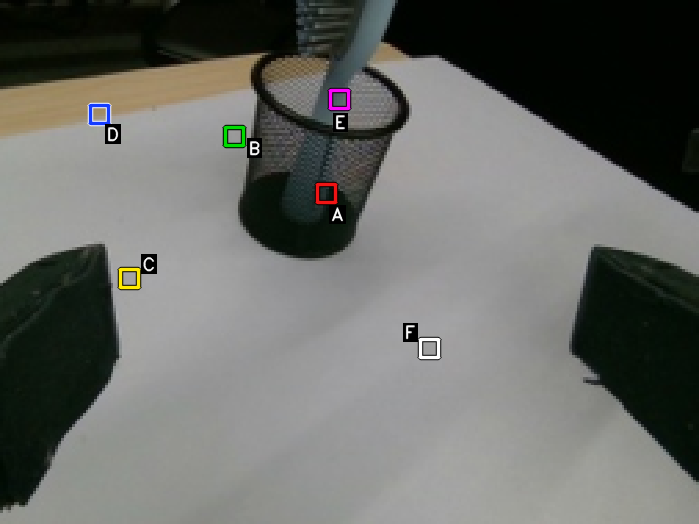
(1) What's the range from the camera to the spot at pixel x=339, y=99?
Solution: Around 26 cm
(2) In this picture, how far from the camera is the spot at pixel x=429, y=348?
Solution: Around 28 cm
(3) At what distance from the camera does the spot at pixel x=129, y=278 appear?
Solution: Around 26 cm
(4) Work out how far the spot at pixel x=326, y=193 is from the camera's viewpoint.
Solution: Around 27 cm
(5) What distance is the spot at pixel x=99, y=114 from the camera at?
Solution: Around 38 cm
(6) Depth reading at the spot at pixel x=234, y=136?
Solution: Around 38 cm
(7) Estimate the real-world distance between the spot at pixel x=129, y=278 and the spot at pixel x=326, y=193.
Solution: Around 12 cm
